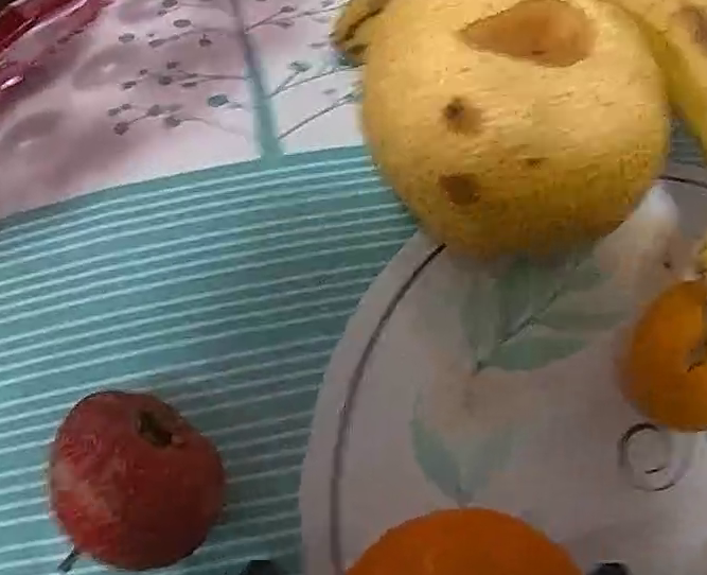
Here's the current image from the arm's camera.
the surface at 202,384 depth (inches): 6
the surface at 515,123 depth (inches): 4
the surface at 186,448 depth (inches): 4
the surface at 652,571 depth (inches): 5
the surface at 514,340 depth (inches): 6
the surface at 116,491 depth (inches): 4
